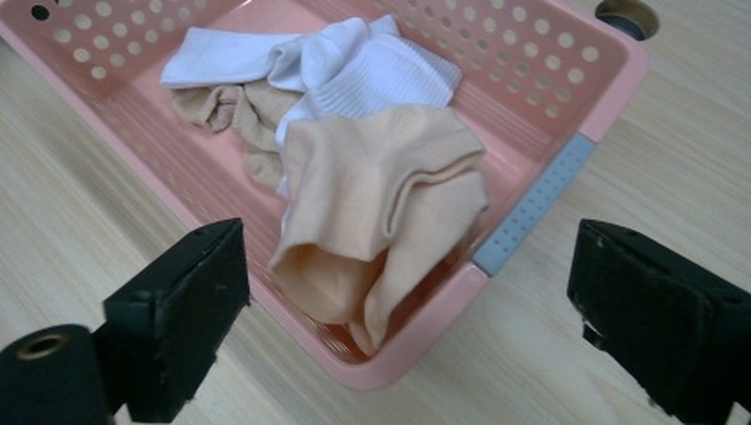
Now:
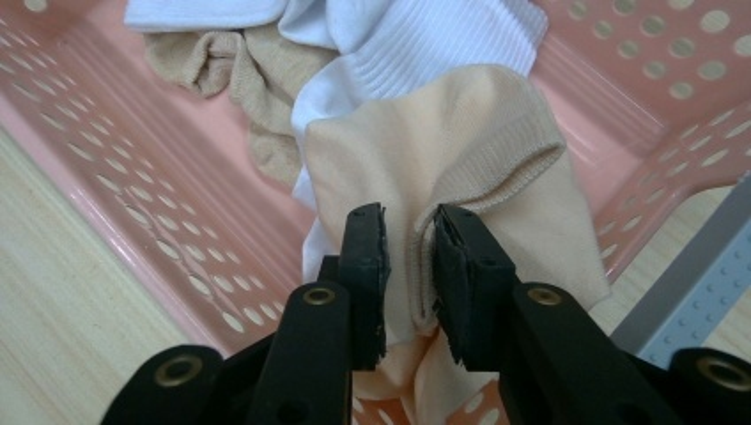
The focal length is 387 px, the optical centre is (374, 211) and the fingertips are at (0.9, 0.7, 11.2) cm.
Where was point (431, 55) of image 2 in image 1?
[374, 92]
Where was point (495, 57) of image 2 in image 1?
[420, 95]
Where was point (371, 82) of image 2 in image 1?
[329, 106]
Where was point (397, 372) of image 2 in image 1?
[340, 296]
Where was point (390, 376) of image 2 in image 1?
[331, 297]
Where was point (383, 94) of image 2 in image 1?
[339, 113]
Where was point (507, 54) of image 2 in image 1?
[429, 92]
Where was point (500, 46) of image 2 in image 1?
[424, 88]
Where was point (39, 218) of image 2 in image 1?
[83, 222]
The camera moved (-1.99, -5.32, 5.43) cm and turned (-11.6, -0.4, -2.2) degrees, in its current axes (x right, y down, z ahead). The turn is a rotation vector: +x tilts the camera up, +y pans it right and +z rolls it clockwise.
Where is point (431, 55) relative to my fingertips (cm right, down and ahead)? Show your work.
Same point in image 1: (374, 92)
Lens distortion: small
Corrected for the turn = (374, 92) rotated by (11.6, 0.4, 2.2) degrees = (383, -1)
Shift in y = -1 - 55 = -56 px
Pixels from centre = -1 - 211 = -212 px
Depth = (focal length · move down - pixels from centre · move ahead) / shift = (387 · (-5.32) - (-212) · 5.43) / (-56) = (-2058.84 - (-1151.16)) / (-56) = -907.68 / (-56) = 16.2 cm
Right of the camera = (x - centre x) · depth / focal length = (431 - 374) · 16.2 / 387 = 2.4 cm
Down from the camera = (y - centre y) · depth / focal length = (55 - 211) · 16.2 / 387 = -6.5 cm
Offset = (right, down, depth) - fingertips = (2.4, -6.5, 16.2) - (0.9, 0.7, 11.2) = (1.5, -7.2, 5.0) cm
Between the fingers? no
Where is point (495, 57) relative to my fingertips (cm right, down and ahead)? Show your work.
Same point in image 1: (420, 95)
Lens distortion: small
Corrected for the turn = (420, 95) rotated by (11.6, 0.4, 2.2) degrees = (433, 5)
Shift in x = 433 - 495 = -62 px
Pixels from centre = 433 - 374 = 59 px
Depth = (focal length · move right - pixels from centre · move ahead) / shift = (387 · (-1.99) - 59 · 5.43) / (-62) = (-770.13 - 320.37) / (-62) = -1090.5 / (-62) = 17.6 cm
Right of the camera = (x - centre x) · depth / focal length = (495 - 374) · 17.6 / 387 = 5.5 cm
Down from the camera = (y - centre y) · depth / focal length = (57 - 211) · 17.6 / 387 = -7.0 cm
Offset = (right, down, depth) - fingertips = (5.5, -7.0, 17.6) - (0.9, 0.7, 11.2) = (4.6, -7.7, 6.4) cm
Between the fingers? no
